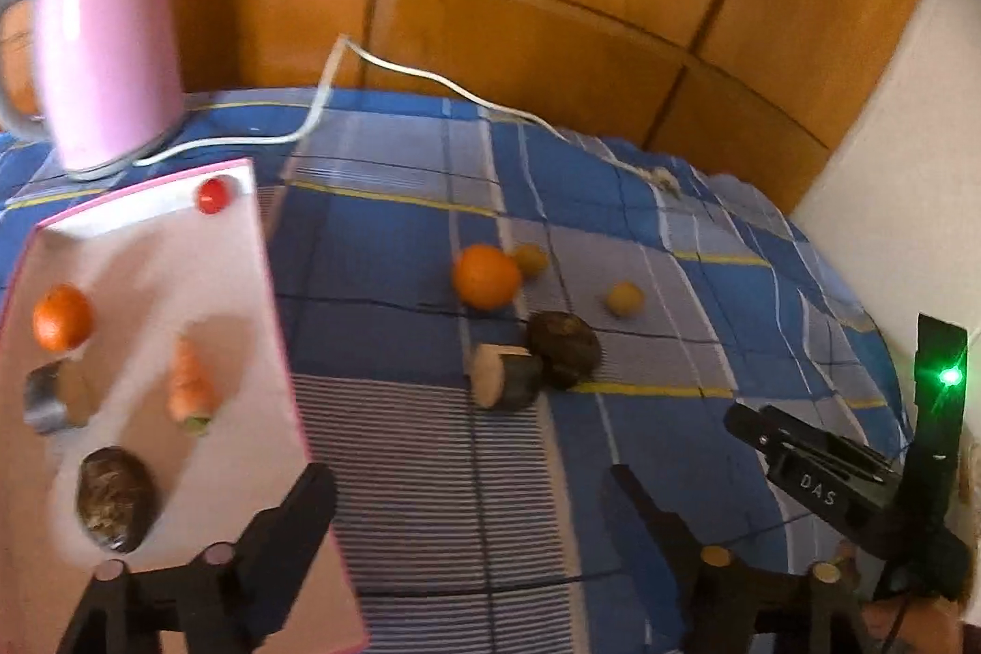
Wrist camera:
- larger camera distance the small orange fruit located at 484,275 or the small tan fruit located at 624,299: The small tan fruit
- depth at the pink tray: 8 inches
- the blue checked cloth camera distance: 6 inches
